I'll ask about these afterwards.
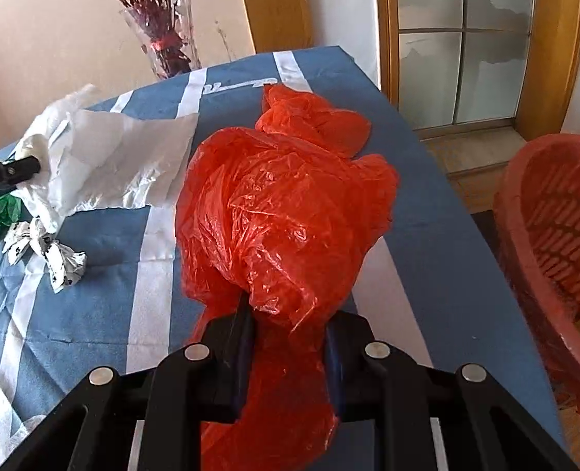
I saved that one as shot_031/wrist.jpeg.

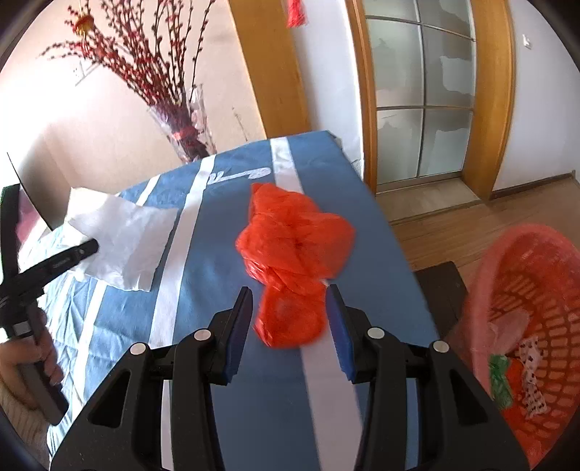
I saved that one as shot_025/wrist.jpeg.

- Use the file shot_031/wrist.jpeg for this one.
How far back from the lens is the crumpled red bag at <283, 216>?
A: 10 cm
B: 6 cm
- A: 10 cm
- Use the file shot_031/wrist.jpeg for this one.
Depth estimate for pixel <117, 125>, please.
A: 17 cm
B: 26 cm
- B: 26 cm
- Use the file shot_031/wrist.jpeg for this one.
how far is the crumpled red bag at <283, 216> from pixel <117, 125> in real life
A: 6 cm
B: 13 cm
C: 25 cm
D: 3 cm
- C: 25 cm
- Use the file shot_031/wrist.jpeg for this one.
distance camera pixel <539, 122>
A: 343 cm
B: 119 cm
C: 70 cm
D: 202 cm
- B: 119 cm
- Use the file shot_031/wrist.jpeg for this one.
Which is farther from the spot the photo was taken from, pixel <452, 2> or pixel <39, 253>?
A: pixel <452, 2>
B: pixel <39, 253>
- A: pixel <452, 2>
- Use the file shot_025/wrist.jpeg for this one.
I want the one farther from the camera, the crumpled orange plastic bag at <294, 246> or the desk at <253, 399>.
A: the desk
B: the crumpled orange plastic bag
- B: the crumpled orange plastic bag
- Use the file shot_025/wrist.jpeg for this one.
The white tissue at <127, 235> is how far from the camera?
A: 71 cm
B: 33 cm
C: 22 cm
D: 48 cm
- C: 22 cm
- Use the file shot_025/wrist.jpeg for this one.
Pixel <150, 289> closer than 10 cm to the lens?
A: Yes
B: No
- B: No
